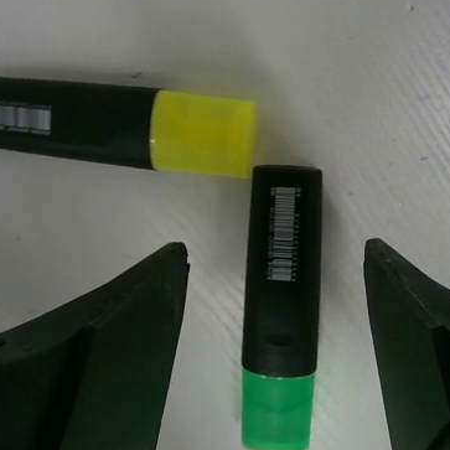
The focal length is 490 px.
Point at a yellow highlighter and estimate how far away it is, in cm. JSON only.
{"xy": [132, 127], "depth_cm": 15.8}
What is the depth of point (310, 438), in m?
0.191
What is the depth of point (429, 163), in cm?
16.9
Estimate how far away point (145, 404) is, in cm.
10.5
